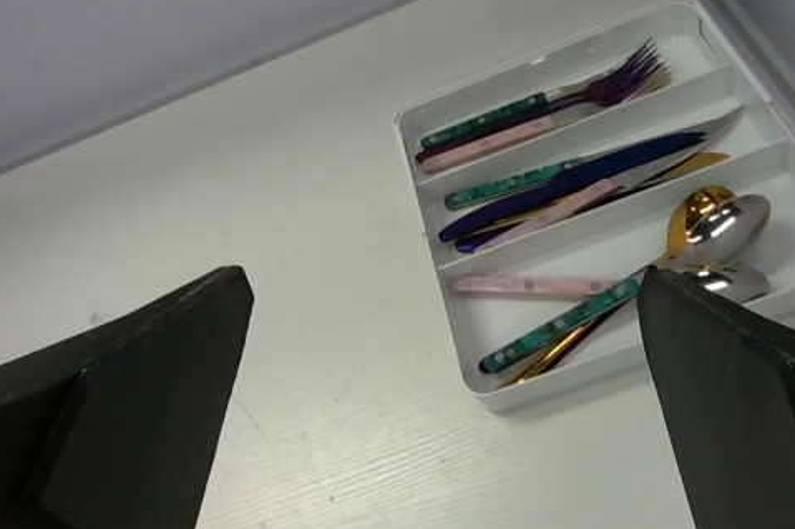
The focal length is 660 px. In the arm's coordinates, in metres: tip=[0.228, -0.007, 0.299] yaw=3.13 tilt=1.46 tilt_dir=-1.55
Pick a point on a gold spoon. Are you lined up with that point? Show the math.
Gold spoon: at (707, 196)
Going straight down, the gripper lands at: (597, 498)
Offset right in the picture ~ 0.099 m
Offset up in the picture ~ 0.177 m
Picture right, in the arm's axes = (cos(yaw), sin(yaw)) = (cos(3.13), sin(3.13)) = (-1.000, 0.012)
Picture up, in the arm's axes = (-sin(yaw), cos(yaw)) = (-0.012, -1.000)
Move = offset right * picture right + offset up * picture up = 0.099 * (-1.000, 0.012) + 0.177 * (-0.012, -1.000) = (-0.101, -0.176) m
Target = tip + move = (0.228, -0.007) + (-0.101, -0.176) = (0.127, -0.183) m
Length of the move = sqrt((-0.101)**2 + (-0.176)**2) = 0.203 m
Lined up (within 0.02 m)? 0.203 >= 0.02, so no
